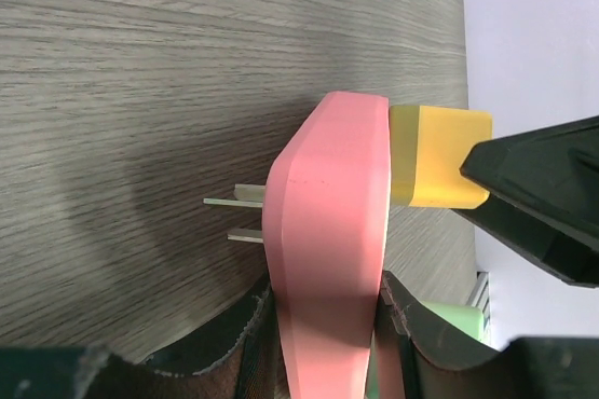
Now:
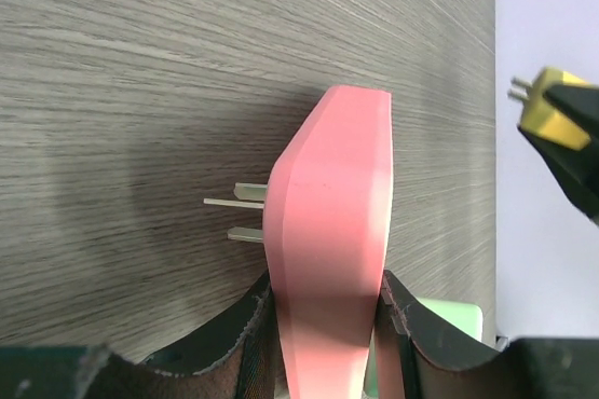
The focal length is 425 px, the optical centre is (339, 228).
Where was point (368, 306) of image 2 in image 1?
on the gripper
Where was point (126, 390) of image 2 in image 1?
on the gripper
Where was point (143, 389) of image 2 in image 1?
on the gripper
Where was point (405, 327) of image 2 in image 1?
on the gripper
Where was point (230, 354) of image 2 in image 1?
on the gripper
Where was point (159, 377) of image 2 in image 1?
on the gripper
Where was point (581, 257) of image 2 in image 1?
hidden
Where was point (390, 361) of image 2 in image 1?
on the gripper
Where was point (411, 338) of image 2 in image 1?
on the gripper
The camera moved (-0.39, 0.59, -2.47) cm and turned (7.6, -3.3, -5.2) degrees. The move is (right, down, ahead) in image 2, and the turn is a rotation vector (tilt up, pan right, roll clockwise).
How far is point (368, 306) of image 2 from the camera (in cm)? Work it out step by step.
Match in image 1: it moves with the camera, so can't triangulate
Estimated depth ≈ 12.3 cm
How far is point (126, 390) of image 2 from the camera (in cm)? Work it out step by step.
Match in image 1: it moves with the camera, so can't triangulate
Estimated depth ≈ 4.2 cm
